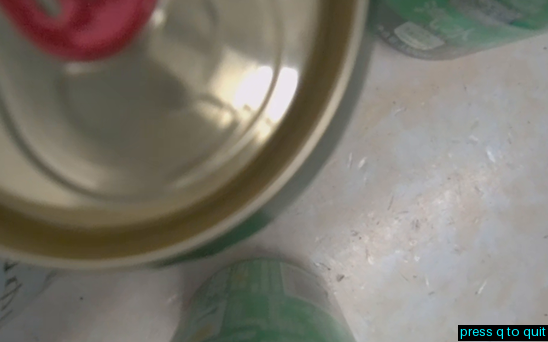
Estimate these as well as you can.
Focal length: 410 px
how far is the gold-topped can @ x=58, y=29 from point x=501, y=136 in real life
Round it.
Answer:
16 centimeters
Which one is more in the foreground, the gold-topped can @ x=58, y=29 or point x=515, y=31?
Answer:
The gold-topped can @ x=58, y=29
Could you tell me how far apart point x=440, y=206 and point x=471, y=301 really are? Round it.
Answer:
4 centimeters
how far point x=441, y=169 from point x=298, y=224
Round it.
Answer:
6 centimeters
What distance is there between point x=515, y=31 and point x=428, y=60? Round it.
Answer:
6 centimeters
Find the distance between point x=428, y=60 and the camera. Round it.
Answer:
15 centimeters
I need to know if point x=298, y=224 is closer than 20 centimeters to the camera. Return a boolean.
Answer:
True
